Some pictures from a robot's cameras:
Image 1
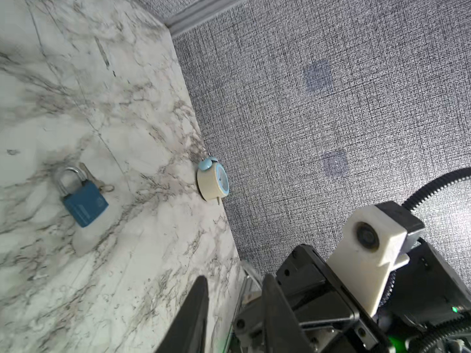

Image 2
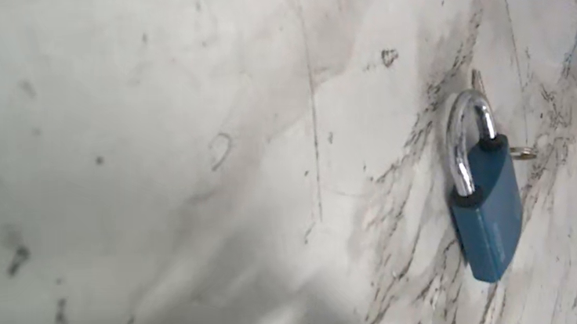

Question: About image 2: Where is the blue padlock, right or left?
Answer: right

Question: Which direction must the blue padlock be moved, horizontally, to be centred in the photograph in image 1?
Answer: right

